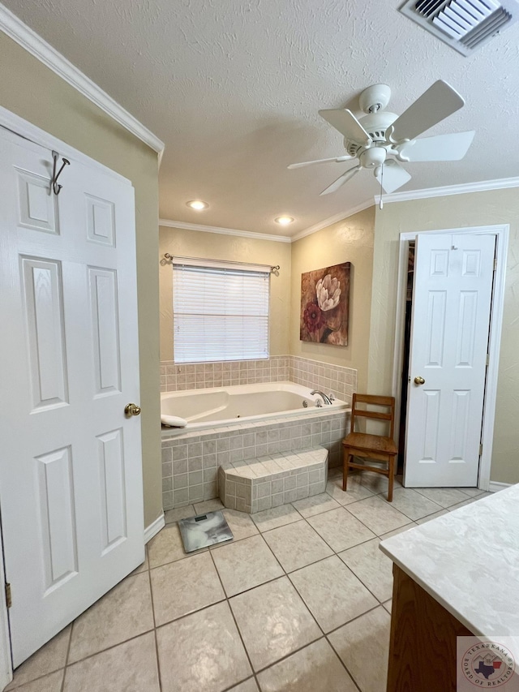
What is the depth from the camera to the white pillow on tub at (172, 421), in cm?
207.4
